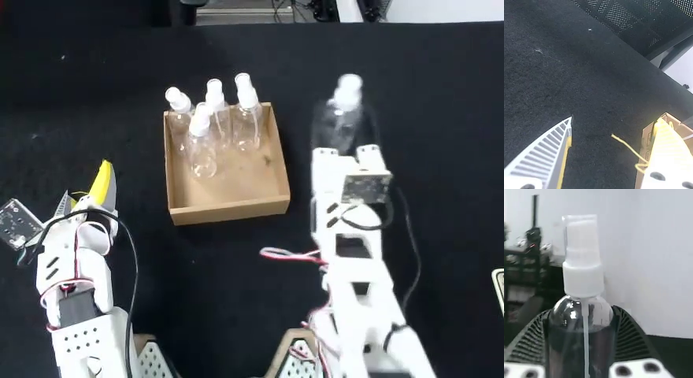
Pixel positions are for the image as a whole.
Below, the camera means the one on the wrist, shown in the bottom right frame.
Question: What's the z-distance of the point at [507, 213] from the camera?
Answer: 66.8 inches.

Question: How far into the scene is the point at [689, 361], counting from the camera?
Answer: Its depth is about 13.6 inches.

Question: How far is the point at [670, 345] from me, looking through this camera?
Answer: It's roughly 15.3 inches from the lens.

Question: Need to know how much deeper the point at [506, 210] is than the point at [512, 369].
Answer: 63.7 inches farther.

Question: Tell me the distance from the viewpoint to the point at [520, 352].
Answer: 3.4 inches from the camera.

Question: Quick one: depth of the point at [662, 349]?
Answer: I'd estimate 14.8 inches.

